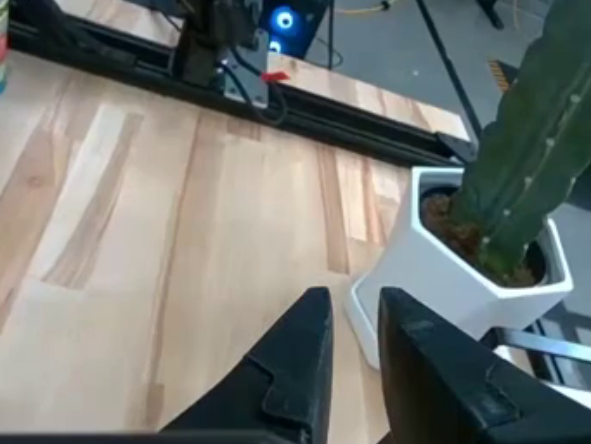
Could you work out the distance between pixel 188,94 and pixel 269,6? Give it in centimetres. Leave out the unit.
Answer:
152.2
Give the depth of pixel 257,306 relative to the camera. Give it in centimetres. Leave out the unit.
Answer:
46.3
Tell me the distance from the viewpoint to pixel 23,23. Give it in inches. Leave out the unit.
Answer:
23.7
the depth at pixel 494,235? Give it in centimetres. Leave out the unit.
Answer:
38.9
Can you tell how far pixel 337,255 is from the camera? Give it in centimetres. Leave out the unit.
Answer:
54.4
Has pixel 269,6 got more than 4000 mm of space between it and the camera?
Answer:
no
